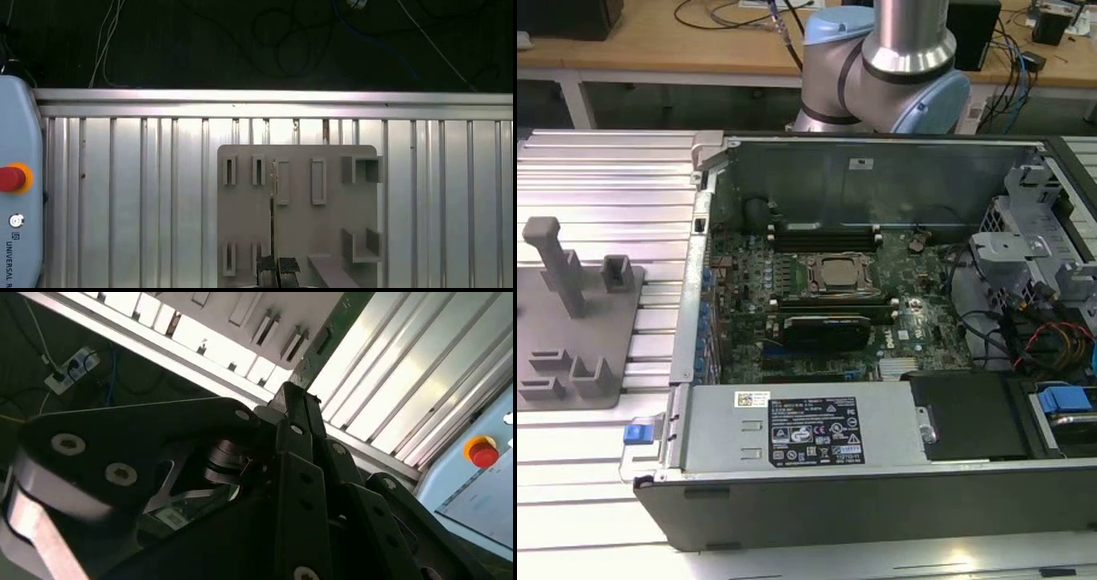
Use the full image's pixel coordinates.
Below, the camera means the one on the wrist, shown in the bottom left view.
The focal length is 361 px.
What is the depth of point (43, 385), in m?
1.377
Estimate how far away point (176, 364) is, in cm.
42.2
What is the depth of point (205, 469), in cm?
11.2
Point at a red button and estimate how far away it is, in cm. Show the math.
Location: (481, 454)
Endpoints: (473, 445), (492, 464)
Size in pixels = sqrt((492 - 473)**2 + (464 - 445)**2) = 27 px
Real size ~ 2.9 cm
Depth = focal length * real size / size in pixels = 361 * 2.9 / 27 = 38.8 cm
